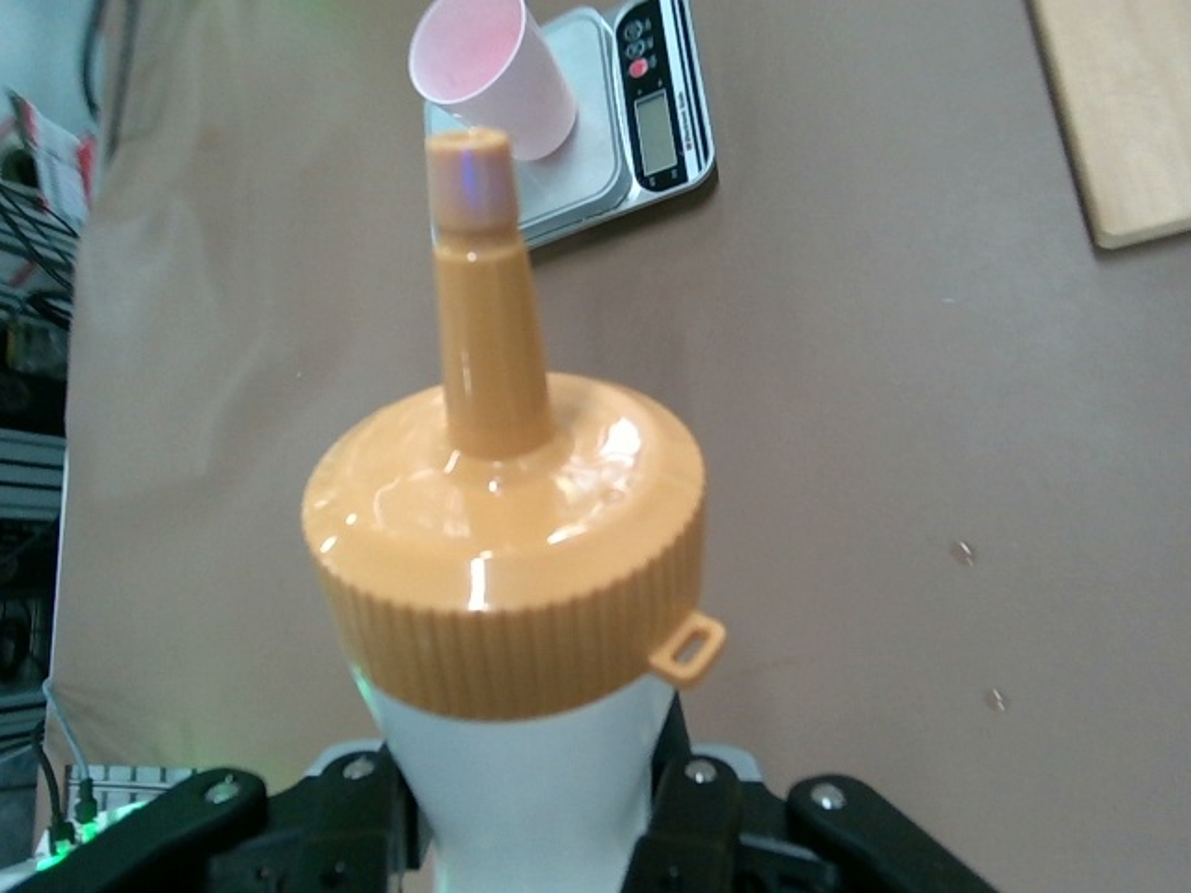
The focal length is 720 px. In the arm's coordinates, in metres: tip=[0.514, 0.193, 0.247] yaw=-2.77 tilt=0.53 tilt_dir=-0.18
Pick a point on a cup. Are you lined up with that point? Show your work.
Cup: at (492, 77)
Spot straight below the gripper: (788, 622)
Error right in the image ≈ -0.126 m
Error up in the image ≈ 0.301 m
Image right, in the arm's axes = (cos(yaw), sin(yaw)) = (cos(-2.77), sin(-2.77)) = (-0.932, -0.363)
Image up, in the arm's axes = (-sin(yaw), cos(yaw)) = (0.363, -0.932)
Move = error right × image right + error up × image up = -0.126 × (-0.932, -0.363) + 0.301 × (0.363, -0.932) = (0.227, -0.235) m
New position = tip + move = (0.514, 0.193) + (0.227, -0.235) = (0.741, -0.042) m
Length of the move = √(0.227² + (-0.235)²) = 0.327 m
Lined up (within 0.02 m)? 0.327 ≥ 0.02, so no
